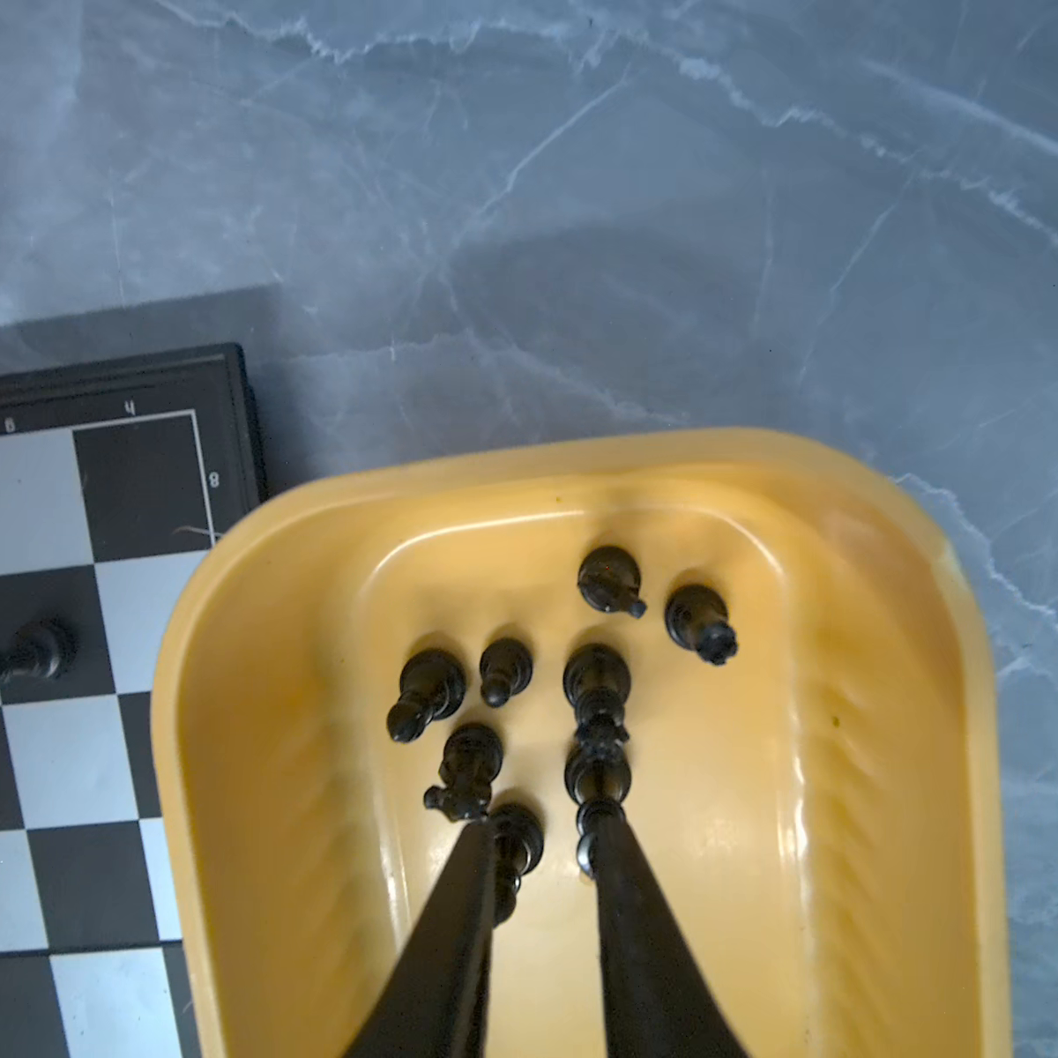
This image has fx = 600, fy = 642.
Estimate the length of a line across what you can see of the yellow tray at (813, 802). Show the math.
Actual size: about 16.2 cm
Opposite edges: (154, 743), (995, 743)
Size in the image = 995 - 154 = 841 px
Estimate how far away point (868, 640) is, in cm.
14.2
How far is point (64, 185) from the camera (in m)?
0.178
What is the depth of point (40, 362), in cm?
18.3
